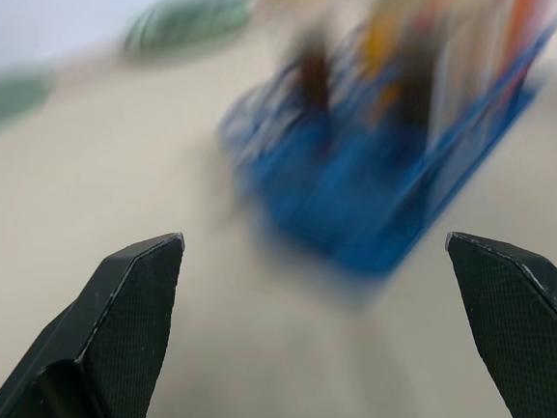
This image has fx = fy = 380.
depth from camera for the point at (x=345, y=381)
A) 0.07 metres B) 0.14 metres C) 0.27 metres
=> B)
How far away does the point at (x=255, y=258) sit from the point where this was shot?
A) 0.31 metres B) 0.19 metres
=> B)
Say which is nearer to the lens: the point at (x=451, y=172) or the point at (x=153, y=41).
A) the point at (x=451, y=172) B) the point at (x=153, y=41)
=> A)
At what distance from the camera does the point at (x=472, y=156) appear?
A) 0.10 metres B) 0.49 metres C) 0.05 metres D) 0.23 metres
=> D)
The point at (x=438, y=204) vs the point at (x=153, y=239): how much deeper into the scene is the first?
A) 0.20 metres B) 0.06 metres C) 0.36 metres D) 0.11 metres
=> D)
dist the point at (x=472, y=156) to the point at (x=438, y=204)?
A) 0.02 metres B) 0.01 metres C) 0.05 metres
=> C)
